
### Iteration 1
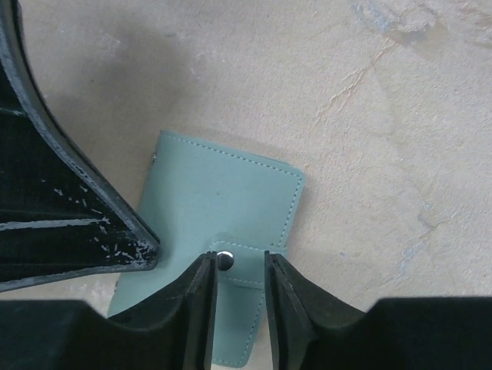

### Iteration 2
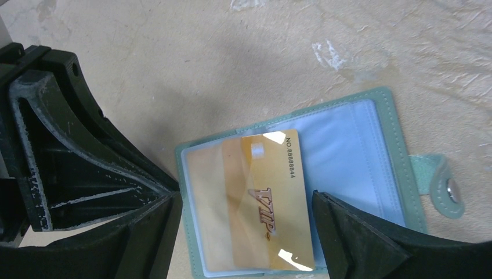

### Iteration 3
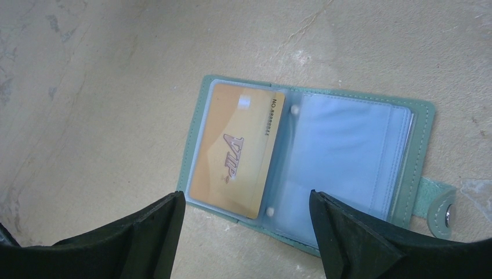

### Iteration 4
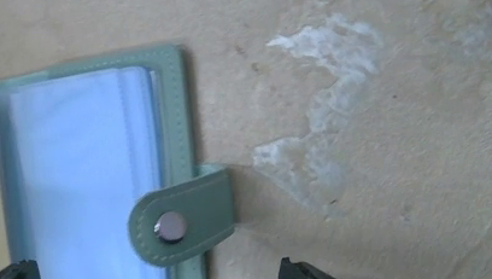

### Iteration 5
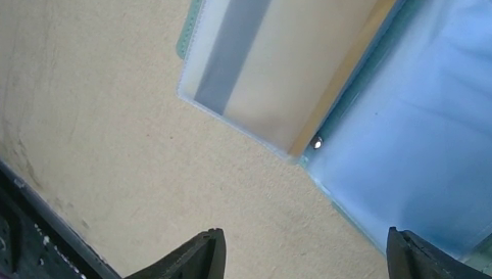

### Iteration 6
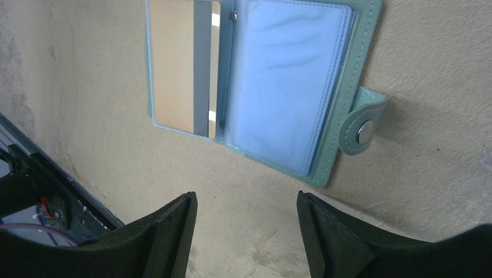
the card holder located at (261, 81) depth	5.9in.
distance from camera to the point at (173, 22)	6.2in.
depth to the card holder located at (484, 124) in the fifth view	4.9in.
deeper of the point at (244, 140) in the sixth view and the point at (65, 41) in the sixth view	The point at (65, 41) in the sixth view.
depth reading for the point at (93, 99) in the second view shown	6.3in.
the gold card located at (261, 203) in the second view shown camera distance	6.6in.
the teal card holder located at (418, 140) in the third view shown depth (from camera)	5.6in.
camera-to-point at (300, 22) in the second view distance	6.7in.
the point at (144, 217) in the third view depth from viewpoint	4.2in.
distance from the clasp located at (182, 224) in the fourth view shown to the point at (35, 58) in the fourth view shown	4.2in.
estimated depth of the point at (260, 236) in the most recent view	7.9in.
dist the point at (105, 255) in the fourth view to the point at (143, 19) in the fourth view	3.5in.
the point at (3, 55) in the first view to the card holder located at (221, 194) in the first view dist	4.0in.
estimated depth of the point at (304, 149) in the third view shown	6.4in.
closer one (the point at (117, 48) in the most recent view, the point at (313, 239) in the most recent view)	The point at (313, 239) in the most recent view.
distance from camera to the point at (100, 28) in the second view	9.9in.
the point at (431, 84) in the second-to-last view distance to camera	5.2in.
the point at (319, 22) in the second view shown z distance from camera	6.5in.
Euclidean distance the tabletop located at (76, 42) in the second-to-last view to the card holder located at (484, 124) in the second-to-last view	9.3in.
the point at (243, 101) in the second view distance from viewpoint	7.3in.
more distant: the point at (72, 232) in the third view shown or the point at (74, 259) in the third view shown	The point at (72, 232) in the third view shown.
